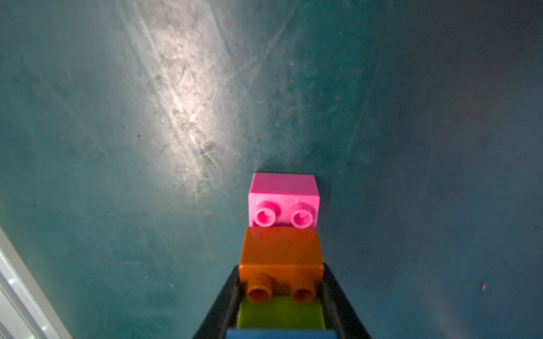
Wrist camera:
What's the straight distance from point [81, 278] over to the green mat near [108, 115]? 118 millimeters.
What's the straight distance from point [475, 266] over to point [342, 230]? 91 millimeters.
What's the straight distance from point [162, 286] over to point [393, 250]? 154 millimeters.
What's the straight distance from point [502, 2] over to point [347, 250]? 123 millimeters.
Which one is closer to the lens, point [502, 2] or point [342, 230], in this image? Point [502, 2].
